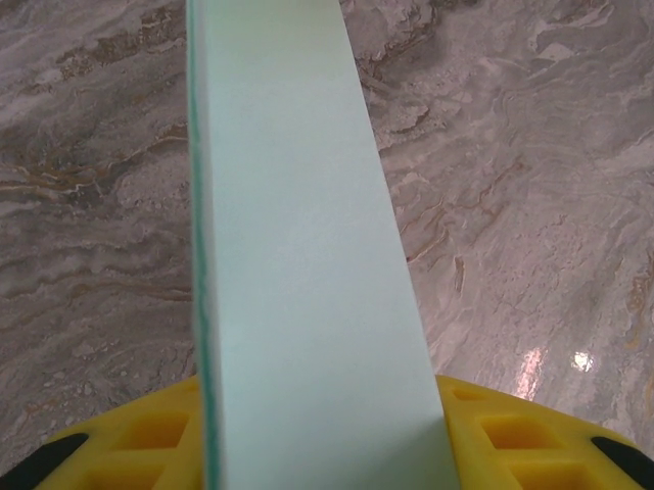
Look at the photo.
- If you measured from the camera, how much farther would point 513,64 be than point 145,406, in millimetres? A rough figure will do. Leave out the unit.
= 266
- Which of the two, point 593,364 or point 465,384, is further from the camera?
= point 593,364
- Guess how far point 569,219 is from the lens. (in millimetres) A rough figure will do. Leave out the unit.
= 280
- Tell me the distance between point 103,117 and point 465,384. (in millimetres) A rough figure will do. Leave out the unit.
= 289
